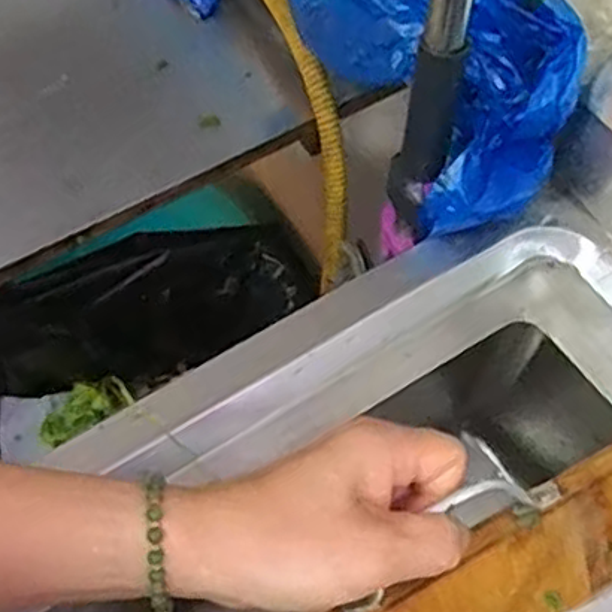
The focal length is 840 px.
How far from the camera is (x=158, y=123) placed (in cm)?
63.0

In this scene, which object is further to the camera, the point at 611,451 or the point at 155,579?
the point at 611,451

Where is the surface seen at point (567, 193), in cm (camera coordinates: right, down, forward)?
(17.3, -7.4, 55.6)

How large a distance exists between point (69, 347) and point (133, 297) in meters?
0.081

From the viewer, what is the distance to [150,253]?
68.6 centimetres

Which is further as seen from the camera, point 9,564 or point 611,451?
point 611,451

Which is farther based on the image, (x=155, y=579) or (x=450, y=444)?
(x=450, y=444)

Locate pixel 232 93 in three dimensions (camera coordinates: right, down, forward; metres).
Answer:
(-0.057, -0.164, 0.647)

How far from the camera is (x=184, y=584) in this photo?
30.2 centimetres

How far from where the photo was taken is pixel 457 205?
517mm

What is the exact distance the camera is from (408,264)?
0.529 m

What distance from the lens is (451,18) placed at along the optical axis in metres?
0.456

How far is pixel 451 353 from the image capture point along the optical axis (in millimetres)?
518

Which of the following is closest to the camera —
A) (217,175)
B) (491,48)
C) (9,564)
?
(9,564)

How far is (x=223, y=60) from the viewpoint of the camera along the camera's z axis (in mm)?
663

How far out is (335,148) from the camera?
0.638 m

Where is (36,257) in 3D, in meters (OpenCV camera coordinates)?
(-0.187, -0.033, 0.577)

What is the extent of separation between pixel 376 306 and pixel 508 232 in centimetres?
10.7

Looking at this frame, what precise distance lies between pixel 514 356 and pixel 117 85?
0.362 meters

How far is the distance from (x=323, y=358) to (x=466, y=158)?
149 mm

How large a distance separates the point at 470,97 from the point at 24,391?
1.621ft

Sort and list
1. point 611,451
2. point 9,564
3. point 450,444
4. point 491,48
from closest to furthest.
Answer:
point 9,564 → point 450,444 → point 611,451 → point 491,48

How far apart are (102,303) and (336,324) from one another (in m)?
0.253
